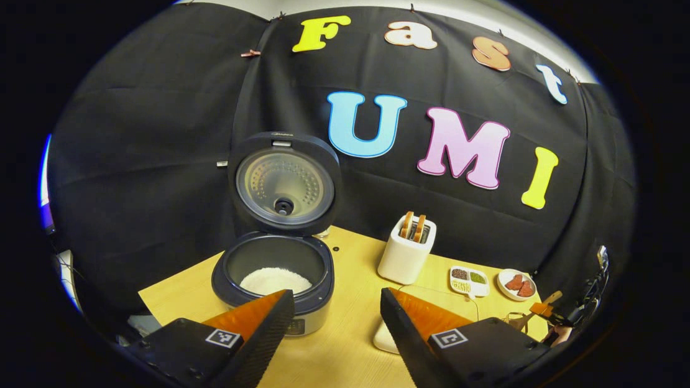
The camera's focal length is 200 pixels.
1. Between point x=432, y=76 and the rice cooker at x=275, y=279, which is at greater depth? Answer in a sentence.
Comparing how far point x=432, y=76 and the rice cooker at x=275, y=279 are from the camera, the farther is point x=432, y=76.
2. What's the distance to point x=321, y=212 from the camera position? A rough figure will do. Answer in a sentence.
The picture puts point x=321, y=212 at a depth of 43cm.
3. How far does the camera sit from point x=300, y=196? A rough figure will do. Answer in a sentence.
From the look of it, point x=300, y=196 is 41cm from the camera.
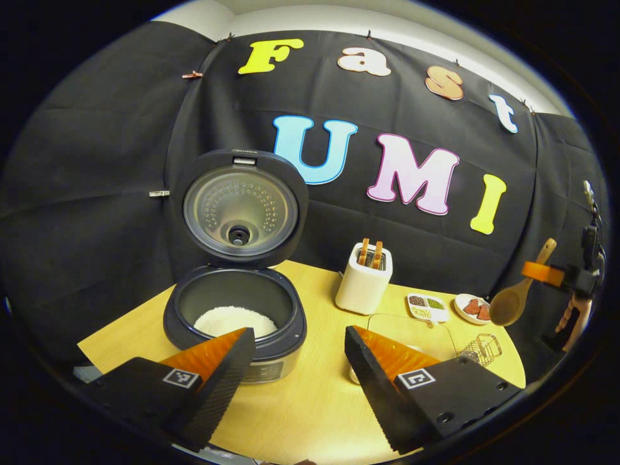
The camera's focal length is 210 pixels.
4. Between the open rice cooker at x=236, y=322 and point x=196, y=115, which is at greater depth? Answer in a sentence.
Comparing how far the open rice cooker at x=236, y=322 and point x=196, y=115 are from the camera, the farther is point x=196, y=115.
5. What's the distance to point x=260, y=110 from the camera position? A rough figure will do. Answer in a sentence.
The picture puts point x=260, y=110 at a depth of 72cm.
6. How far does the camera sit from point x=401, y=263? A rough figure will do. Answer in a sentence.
From the look of it, point x=401, y=263 is 78cm from the camera.
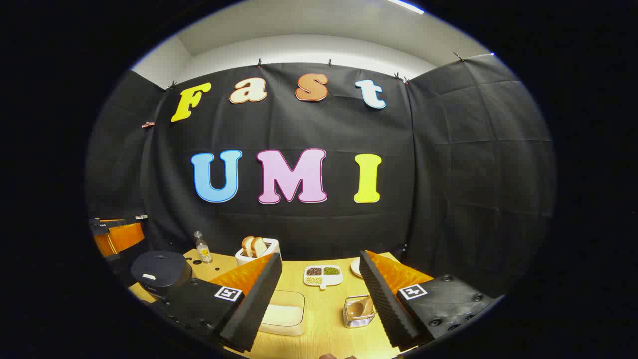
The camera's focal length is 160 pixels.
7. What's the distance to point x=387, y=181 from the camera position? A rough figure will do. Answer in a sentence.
The picture puts point x=387, y=181 at a depth of 90cm.
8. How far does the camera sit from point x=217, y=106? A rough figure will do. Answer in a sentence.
From the look of it, point x=217, y=106 is 70cm from the camera.
